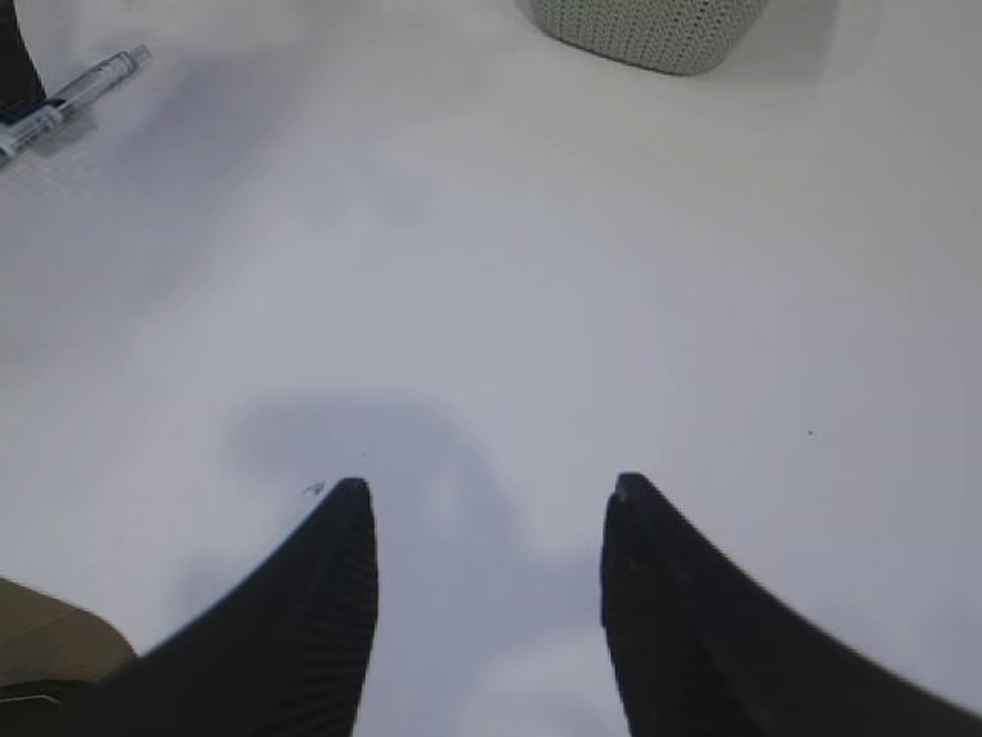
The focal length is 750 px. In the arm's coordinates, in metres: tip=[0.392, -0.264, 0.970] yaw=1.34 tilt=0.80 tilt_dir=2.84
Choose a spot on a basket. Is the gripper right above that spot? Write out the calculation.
Basket: at (645, 28)
Going straight down, the gripper lands at: (440, 581)
Gap right in the picture ≈ 0.109 m
Gap up in the picture ≈ 0.291 m
Picture right, in the arm's axes = (cos(yaw), sin(yaw)) = (cos(1.34), sin(1.34)) = (0.229, 0.973)
Picture up, in the arm's axes = (-sin(yaw), cos(yaw)) = (-0.973, 0.229)
Move = gap right * picture right + gap up * picture up = 0.109 * (0.229, 0.973) + 0.291 * (-0.973, 0.229) = (-0.258, 0.173) m
New position = tip + move = (0.392, -0.264) + (-0.258, 0.173) = (0.134, -0.091) m
Distance to move = sqrt((-0.258)^2 + 0.173^2) = 0.311 m
Lined up (within 0.02 m)? 0.311 >= 0.02, so no
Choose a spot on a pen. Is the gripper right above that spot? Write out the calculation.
Pen: at (75, 92)
Going straight down, the gripper lands at: (440, 581)
Gap right in the picture ≈ -0.193 m
Gap up in the picture ≈ 0.247 m
Picture right, in the arm's axes = (cos(yaw), sin(yaw)) = (cos(1.34), sin(1.34)) = (0.229, 0.973)
Picture up, in the arm's axes = (-sin(yaw), cos(yaw)) = (-0.973, 0.229)
Move = gap right * picture right + gap up * picture up = -0.193 * (0.229, 0.973) + 0.247 * (-0.973, 0.229) = (-0.285, -0.131) m
New position = tip + move = (0.392, -0.264) + (-0.285, -0.131) = (0.107, -0.395) m
Distance to move = sqrt((-0.285)^2 + (-0.131)^2) = 0.314 m
Lined up (within 0.02 m)? 0.314 >= 0.02, so no
